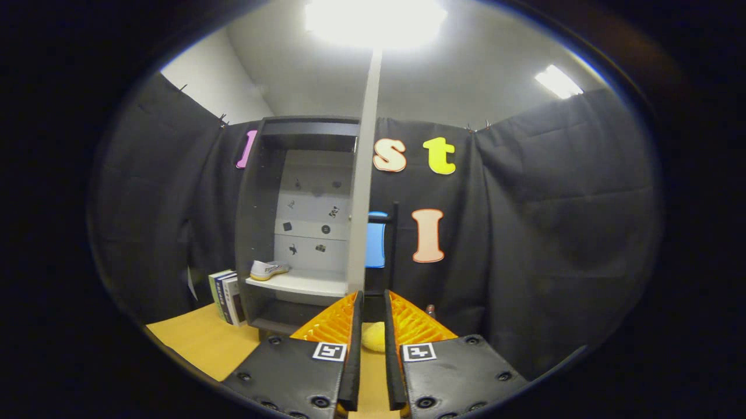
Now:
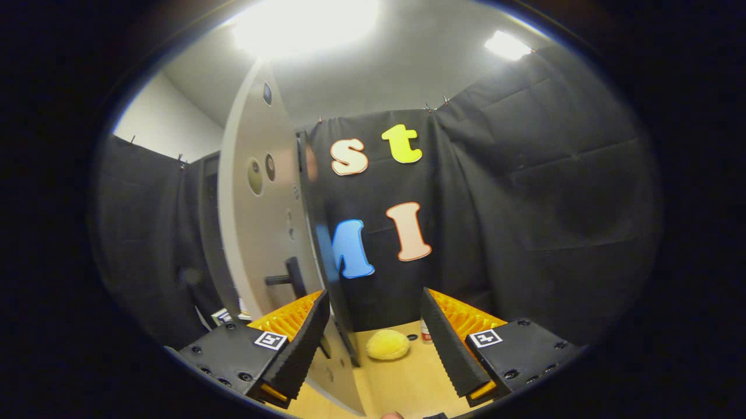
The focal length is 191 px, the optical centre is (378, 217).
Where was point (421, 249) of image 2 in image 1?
[435, 254]
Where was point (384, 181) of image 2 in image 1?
[416, 185]
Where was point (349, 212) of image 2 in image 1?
[378, 205]
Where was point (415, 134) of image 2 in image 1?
[453, 149]
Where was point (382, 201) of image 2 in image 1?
[410, 202]
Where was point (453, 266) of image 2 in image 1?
[458, 275]
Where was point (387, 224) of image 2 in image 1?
[410, 224]
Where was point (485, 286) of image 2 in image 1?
[482, 301]
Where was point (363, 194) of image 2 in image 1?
[395, 192]
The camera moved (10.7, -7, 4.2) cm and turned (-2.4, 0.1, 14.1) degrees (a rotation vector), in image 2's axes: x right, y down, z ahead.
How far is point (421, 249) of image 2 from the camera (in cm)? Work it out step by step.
In image 1: (435, 254)
Lens distortion: too large to triangulate
Depth ≈ 81.1 cm
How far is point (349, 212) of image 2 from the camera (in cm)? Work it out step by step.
In image 1: (378, 205)
Lens distortion: small
Without the rotation = (378, 205) rotated by (2.4, -0.1, -14.1) degrees = (374, 197)
Disparity in x = 374 − 349 = 25 px
Pixels from centre = 374 − 378 = -4 px
Depth = (focal length × move right − pixels from centre × move ahead) / disparity = (191 × 10.7 − (-4) × 4.2) / 25 = (2043.7 − (-16.8)) / 25 = 2060.5 / 25 = 82.4 cm
